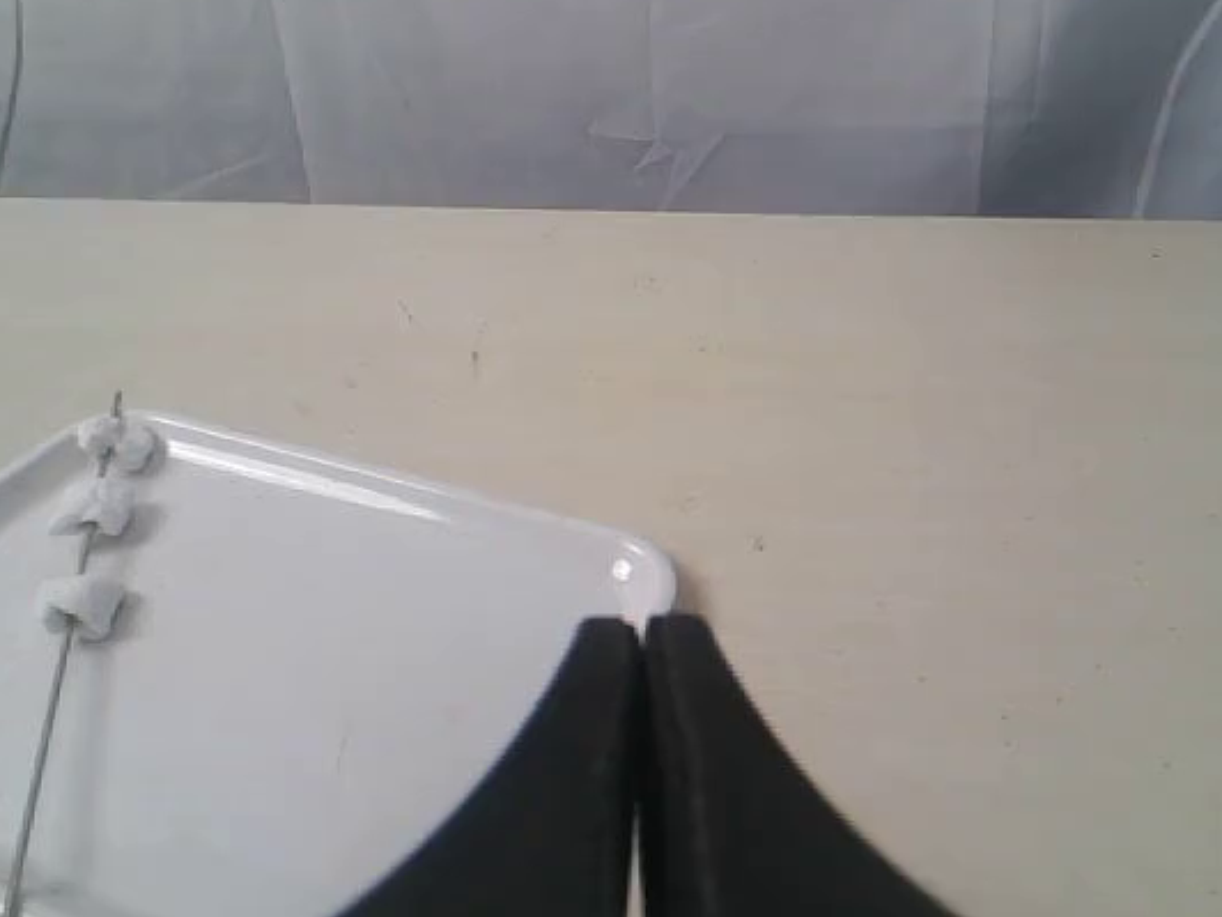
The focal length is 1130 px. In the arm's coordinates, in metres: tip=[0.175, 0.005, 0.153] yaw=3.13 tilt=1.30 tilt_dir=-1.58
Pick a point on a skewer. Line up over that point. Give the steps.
Skewer: pixel (33, 791)
Going straight down, the gripper lands: below the picture
Offset right in the picture ≈ -0.169 m
Offset up in the picture ≈ 0.115 m
Picture right, in the arm's axes = (cos(yaw), sin(yaw)) = (cos(3.13), sin(3.13)) = (-1.000, 0.012)
Picture up, in the arm's axes = (-sin(yaw), cos(yaw)) = (-0.012, -1.000)
Move = offset right × picture right + offset up × picture up = -0.169 × (-1.000, 0.012) + 0.115 × (-0.012, -1.000) = (0.168, -0.117) m
Goal = tip + move = (0.175, 0.005) + (0.168, -0.117) = (0.343, -0.112) m
Length of the move = √(0.168² + (-0.117)²) = 0.205 m
Lined up already (within 0.02 m)? 0.205 ≥ 0.02, so no
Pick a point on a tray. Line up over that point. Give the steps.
Tray: pixel (331, 672)
Going straight down, the gripper lands: below the picture
Offset right in the picture ≈ -0.097 m
Offset up in the picture ≈ 0.159 m
Picture right, in the arm's axes = (cos(yaw), sin(yaw)) = (cos(3.13), sin(3.13)) = (-1.000, 0.012)
Picture up, in the arm's axes = (-sin(yaw), cos(yaw)) = (-0.012, -1.000)
Move = offset right × picture right + offset up × picture up = -0.097 × (-1.000, 0.012) + 0.159 × (-0.012, -1.000) = (0.095, -0.160) m
Goal = tip + move = (0.175, 0.005) + (0.095, -0.160) = (0.270, -0.155) m
Length of the move = √(0.095² + (-0.160)²) = 0.186 m
Lined up already (within 0.02 m)? 0.186 ≥ 0.02, so no
